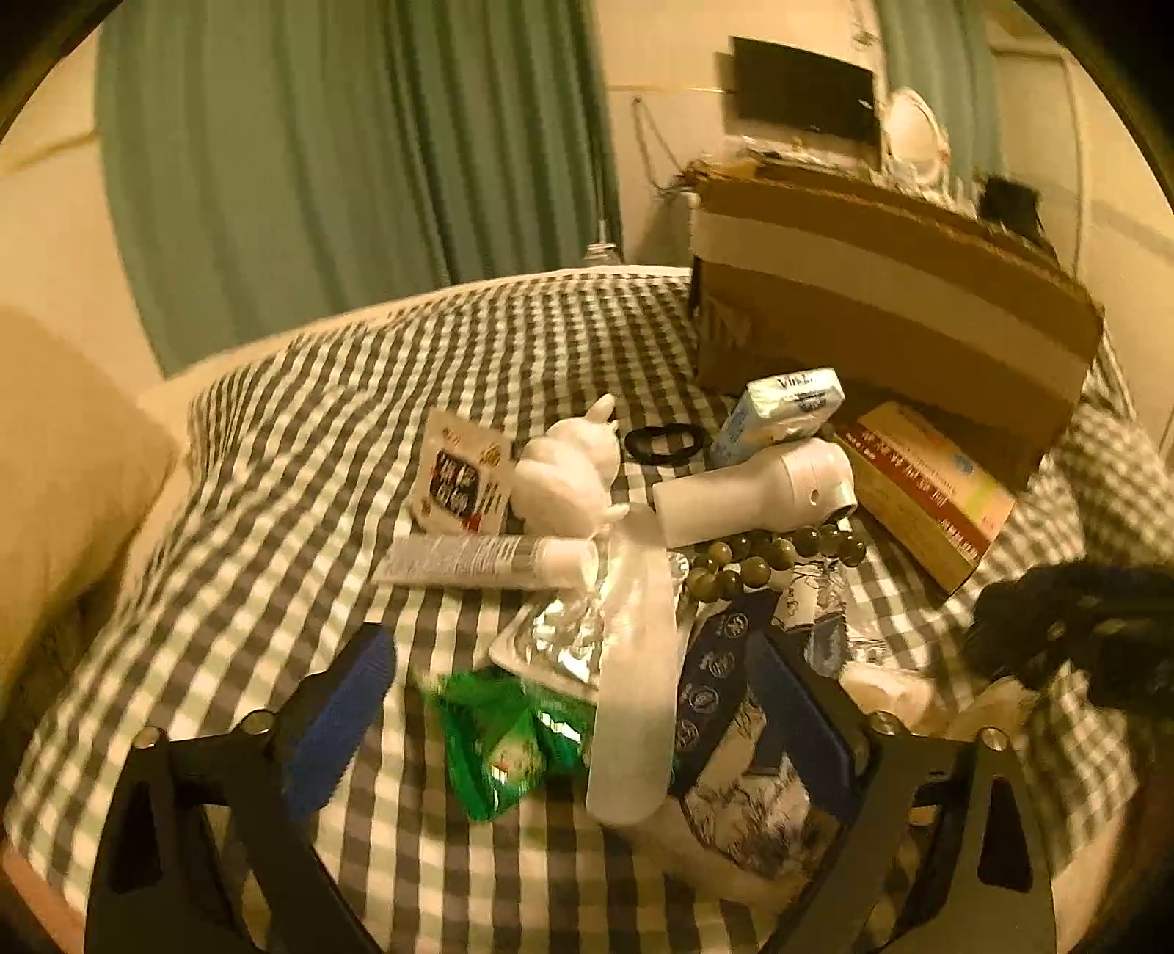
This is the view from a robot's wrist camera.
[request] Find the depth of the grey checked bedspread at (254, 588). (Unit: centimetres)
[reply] 15.9 centimeters
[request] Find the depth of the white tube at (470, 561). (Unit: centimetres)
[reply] 19.4 centimeters
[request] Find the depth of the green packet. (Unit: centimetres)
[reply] 12.7 centimeters
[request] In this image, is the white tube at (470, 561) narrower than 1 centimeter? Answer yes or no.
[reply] no
